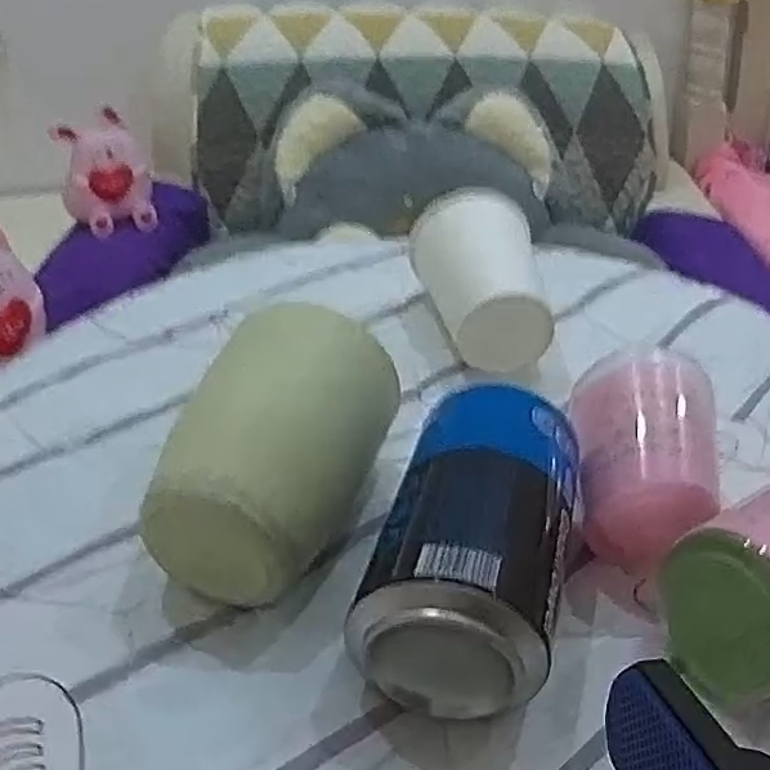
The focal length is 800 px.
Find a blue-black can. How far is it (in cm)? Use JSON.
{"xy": [459, 600], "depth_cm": 21.0}
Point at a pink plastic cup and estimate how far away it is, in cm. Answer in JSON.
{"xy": [638, 408], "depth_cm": 27.8}
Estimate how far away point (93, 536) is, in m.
0.312
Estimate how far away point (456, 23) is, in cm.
101.4
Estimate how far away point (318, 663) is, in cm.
25.9
